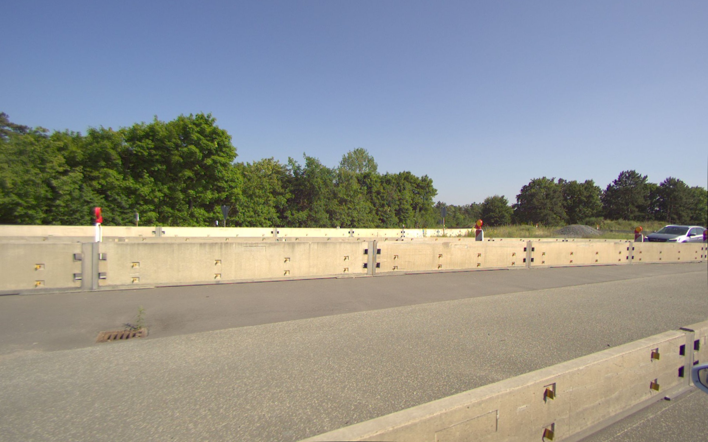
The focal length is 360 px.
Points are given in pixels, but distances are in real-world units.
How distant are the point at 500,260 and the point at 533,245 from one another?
62.1 inches

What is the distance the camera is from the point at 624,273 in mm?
11013

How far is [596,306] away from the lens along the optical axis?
6479 mm

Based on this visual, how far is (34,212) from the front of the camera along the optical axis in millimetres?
22090

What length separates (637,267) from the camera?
12.4 metres

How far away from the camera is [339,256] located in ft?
29.3

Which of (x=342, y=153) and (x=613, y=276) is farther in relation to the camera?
(x=342, y=153)

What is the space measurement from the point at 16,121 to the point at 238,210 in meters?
43.1

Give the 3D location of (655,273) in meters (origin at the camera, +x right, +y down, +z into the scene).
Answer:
(9.18, 1.47, 11.14)

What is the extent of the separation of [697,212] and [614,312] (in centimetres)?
9129

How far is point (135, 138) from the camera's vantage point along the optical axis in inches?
966

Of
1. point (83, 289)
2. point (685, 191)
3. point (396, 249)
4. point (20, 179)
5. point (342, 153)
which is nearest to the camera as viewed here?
point (83, 289)

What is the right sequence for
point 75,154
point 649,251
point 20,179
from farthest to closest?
point 75,154 → point 20,179 → point 649,251

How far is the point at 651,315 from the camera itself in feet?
19.4

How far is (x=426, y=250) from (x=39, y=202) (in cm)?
2522

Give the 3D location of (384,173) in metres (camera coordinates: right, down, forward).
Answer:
(4.11, -7.14, 54.00)

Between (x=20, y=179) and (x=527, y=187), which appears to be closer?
(x=20, y=179)

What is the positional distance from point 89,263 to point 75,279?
352 mm

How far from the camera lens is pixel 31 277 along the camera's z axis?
6310 millimetres

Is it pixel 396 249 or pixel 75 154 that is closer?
pixel 396 249

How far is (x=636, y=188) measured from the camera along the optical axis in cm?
7123

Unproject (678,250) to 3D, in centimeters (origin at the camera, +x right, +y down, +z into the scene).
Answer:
(1456, 116, 1645)

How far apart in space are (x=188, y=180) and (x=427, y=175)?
55664mm
